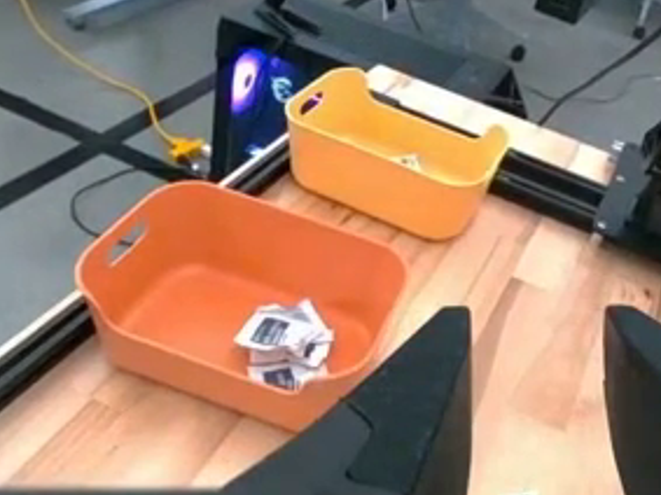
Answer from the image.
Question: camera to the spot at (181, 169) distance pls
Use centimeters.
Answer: 218.3 cm.

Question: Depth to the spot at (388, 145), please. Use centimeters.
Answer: 81.7 cm.

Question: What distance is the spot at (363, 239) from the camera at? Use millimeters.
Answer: 582 mm.

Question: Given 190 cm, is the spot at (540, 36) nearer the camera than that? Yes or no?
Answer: No.

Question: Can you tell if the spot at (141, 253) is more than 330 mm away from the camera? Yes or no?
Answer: Yes.

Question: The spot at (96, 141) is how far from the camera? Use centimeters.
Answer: 223.7 cm.

